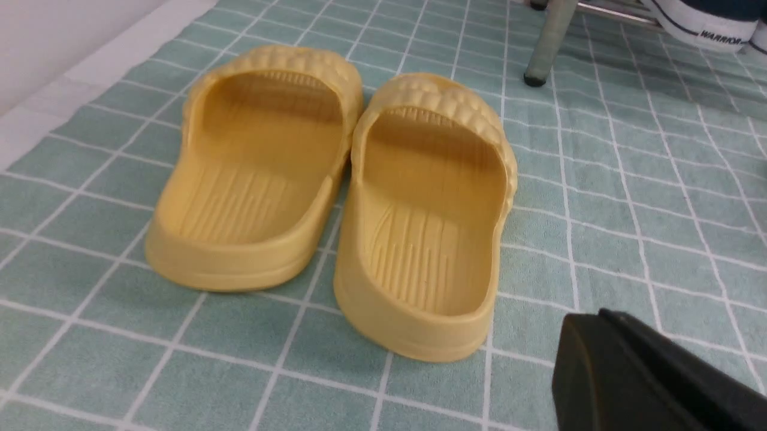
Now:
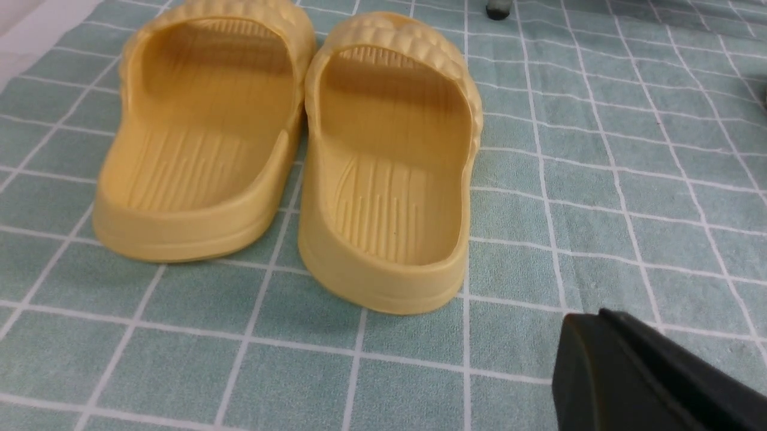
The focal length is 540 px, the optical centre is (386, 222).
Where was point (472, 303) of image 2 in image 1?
[494, 356]
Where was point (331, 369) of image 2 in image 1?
[354, 408]
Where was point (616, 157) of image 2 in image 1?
[642, 227]
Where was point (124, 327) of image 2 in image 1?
[164, 348]
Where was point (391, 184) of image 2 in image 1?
[424, 235]
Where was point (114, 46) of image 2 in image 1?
[175, 83]
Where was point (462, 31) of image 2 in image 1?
[500, 95]
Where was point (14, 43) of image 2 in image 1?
[84, 74]
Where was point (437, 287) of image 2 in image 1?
[463, 338]
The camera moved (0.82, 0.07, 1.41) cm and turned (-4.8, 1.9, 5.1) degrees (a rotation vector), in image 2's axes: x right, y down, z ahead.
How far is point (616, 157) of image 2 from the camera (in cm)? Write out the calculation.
Same point in image 1: (642, 227)
Lens distortion: small
With the camera's turn undone = (642, 227) rotated by (4.8, -1.9, -5.1) degrees = (619, 160)
Parallax in x = 619 − 616 = 3 px, too small to triangulate
Depth by eye ≈ 35.5 cm
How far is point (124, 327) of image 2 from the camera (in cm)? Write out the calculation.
Same point in image 1: (164, 348)
Lens distortion: small
With the camera's turn undone = (164, 348) rotated by (4.8, -1.9, -5.1) degrees = (157, 322)
Parallax in x = 157 − 124 = 33 px
Pixels from centre = 157 − 386 = -229 px
Depth = (focal length × move right − pixels from centre × move ahead) ÷ parallax = (540 × 0.82 − (-229) × 1.41) ÷ 33 = (442.8 − (-322.89)) ÷ 33 = 765.69 ÷ 33 = 23.2 cm
